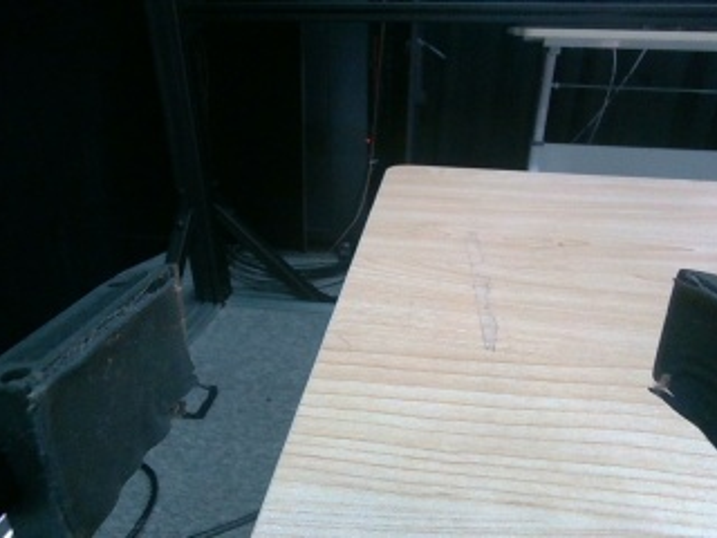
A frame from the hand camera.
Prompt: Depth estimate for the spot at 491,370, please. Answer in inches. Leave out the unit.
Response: 9.6

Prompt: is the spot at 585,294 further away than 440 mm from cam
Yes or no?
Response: no

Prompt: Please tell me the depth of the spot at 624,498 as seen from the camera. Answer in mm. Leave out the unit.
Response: 179

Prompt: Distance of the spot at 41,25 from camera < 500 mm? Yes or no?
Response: no

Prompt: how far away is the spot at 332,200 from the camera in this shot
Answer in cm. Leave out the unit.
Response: 133.3

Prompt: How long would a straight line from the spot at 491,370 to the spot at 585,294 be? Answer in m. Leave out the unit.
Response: 0.108

